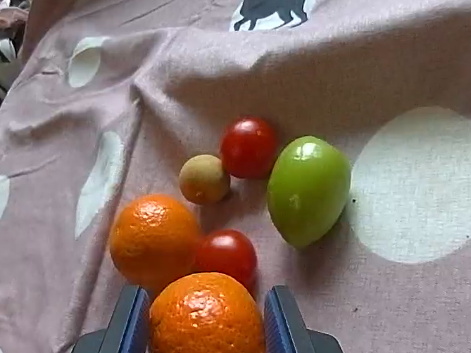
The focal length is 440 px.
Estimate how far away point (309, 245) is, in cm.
18.8
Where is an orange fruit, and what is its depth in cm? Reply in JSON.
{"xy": [204, 321], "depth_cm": 12.4}
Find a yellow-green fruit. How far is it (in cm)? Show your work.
Position in the image: (204, 182)
Edge pixels: (179, 179), (229, 179)
Size in pixels = 229 - 179 = 50 px
Actual size ≈ 2.6 cm
Depth = focal length × actual size / size in pixels = 440 × 2.6 / 50 = 22.9 cm
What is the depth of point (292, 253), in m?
0.192
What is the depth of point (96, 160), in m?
0.295
